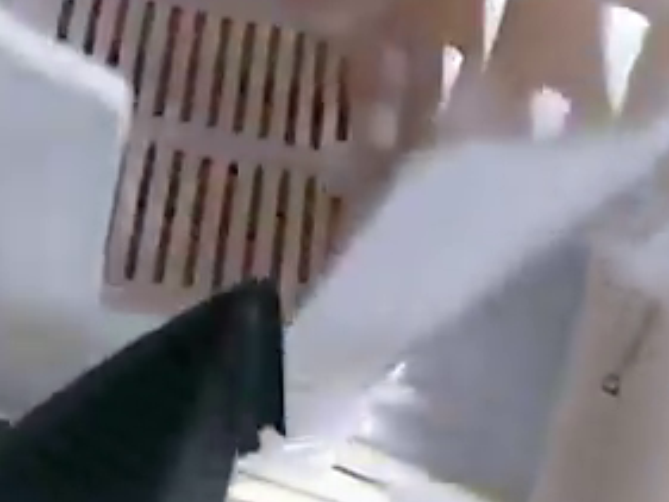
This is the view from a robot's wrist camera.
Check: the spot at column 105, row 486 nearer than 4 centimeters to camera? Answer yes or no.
no
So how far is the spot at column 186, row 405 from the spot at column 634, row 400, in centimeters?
approximately 7.5 centimeters
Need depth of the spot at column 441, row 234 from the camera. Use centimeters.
approximately 10.5 centimeters
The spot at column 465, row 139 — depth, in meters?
approximately 0.087 meters
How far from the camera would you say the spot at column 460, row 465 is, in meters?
approximately 0.197 meters
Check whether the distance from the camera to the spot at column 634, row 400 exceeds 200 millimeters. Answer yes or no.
no
